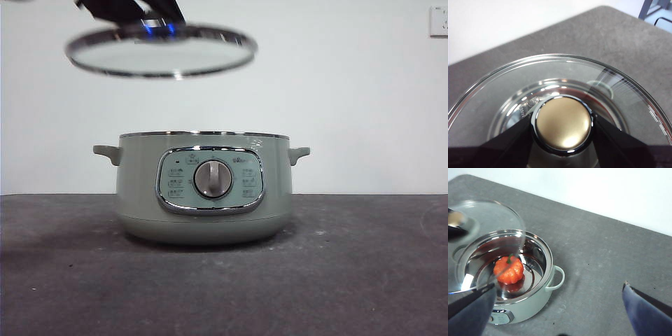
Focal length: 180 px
**Camera-to-small orange pumpkin @ (508, 270) range, in inches?**
around 19 in

**Would you say pixel (524, 208) lies more than 10 in from where the camera is? Answer yes or no.**
yes

**If I'm looking through this camera, how far away is pixel (565, 218), in inches?**
around 31 in

**Please tell me whether pixel (502, 268) or the grey table @ (605, 257) is farther from the camera.**
the grey table @ (605, 257)

**Identify the one closer to the camera: pixel (652, 204) or pixel (547, 266).**
pixel (547, 266)

**what depth is pixel (586, 269) at
Measure in inches.**
around 25 in

**Distance, the grey table @ (605, 257) to pixel (558, 254), in inches?**
around 7 in

**Find the distance between pixel (558, 254) and the camera. Measure in inches.**
around 26 in

